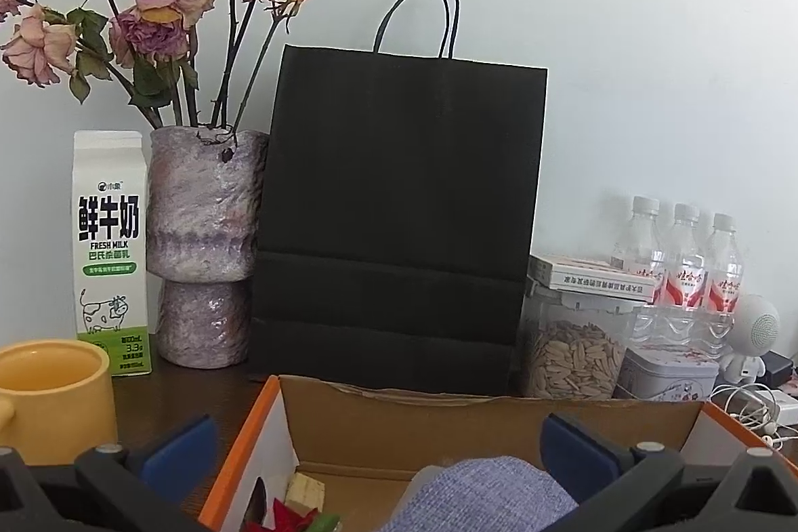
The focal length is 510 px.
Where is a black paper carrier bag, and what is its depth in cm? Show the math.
Pixel: (395, 217)
Endpoints: (267, 167), (535, 197)
Size in pixels = √((535 - 267)² + (197 - 167)²) = 270 px
Actual size ≈ 24.8 cm
Depth = focal length · actual size / size in pixels = 510 · 24.8 / 270 = 46.8 cm
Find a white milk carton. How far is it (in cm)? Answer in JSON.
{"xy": [110, 162], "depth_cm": 40.3}
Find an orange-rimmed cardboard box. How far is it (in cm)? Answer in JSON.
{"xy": [362, 440], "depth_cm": 33.0}
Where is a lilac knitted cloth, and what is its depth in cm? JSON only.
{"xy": [482, 505], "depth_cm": 16.6}
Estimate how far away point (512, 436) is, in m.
0.329
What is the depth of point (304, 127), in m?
0.446
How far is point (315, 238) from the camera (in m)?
0.463
